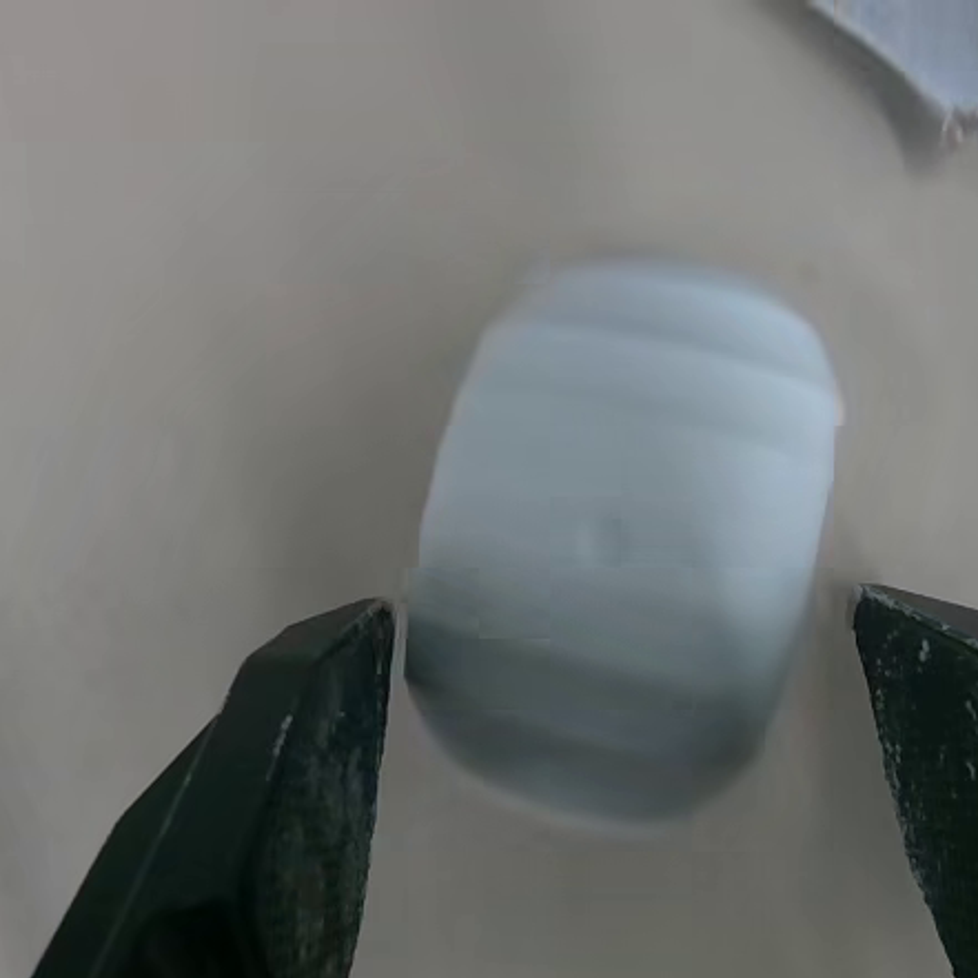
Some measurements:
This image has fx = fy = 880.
the lid aperture needed - 4.0 centimetres
object length the lid - 6.0 centimetres
the lid depth estimate - 8.7 centimetres
